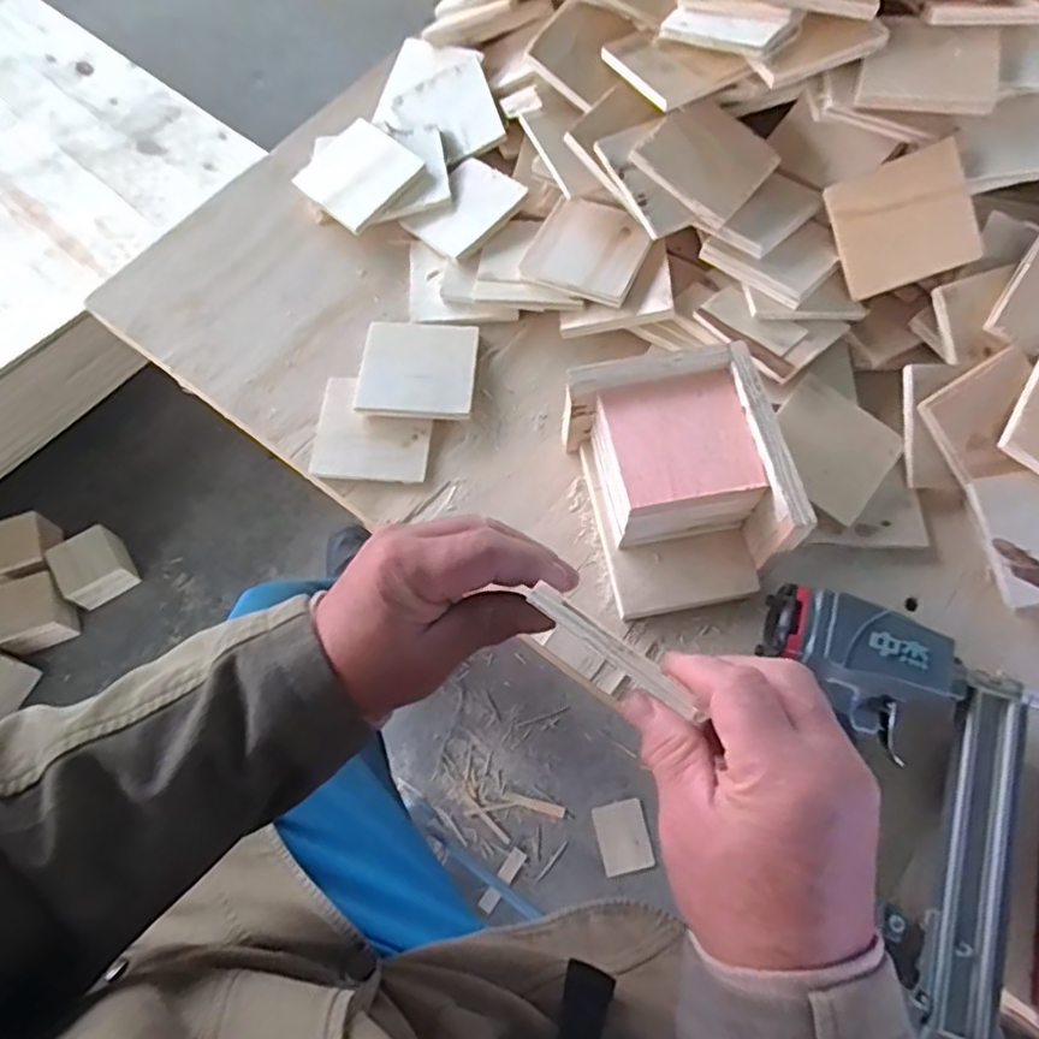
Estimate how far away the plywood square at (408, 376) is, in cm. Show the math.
Opposite edges: (358, 371), (476, 371)
Physical size ≈ 9.9 cm
Apparent size = 476 - 358 = 118 px
Focal length ≈ 680 px
Distance from the camera = focal length · physical size / apparent size = 680 · 9.9 / 118 = 57.1 cm
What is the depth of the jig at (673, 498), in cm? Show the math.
Opposite edges: (645, 356), (726, 603)
Physical size ≈ 18.5 cm
Apparent size = √((726 - 645)² + (603 - 356)²) = 260 px
Distance from the camera = focal length · physical size / apparent size = 680 · 18.5 / 260 = 48.4 cm
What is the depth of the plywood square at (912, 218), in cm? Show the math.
Opposite edges: (835, 244), (970, 196)
Physical size ≈ 11.4 cm
Apparent size = √((970 - 835)² + (244 - 196)²) = 143 px
Distance from the camera = focal length · physical size / apparent size = 680 · 11.4 / 143 = 54.2 cm
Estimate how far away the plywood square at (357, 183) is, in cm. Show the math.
Opposite edges: (389, 135), (326, 214)
Physical size ≈ 9.5 cm
Apparent size = √((389 - 326)² + (214 - 135)²) = 101 px
Distance from the camera = focal length · physical size / apparent size = 680 · 9.5 / 101 = 64.0 cm
